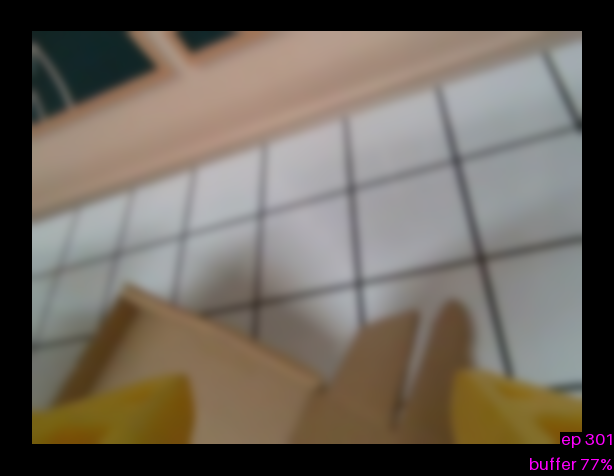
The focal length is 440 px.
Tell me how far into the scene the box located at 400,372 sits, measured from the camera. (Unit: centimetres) about 31.3 cm
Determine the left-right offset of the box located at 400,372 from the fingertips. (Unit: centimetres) 6.1 cm to the right
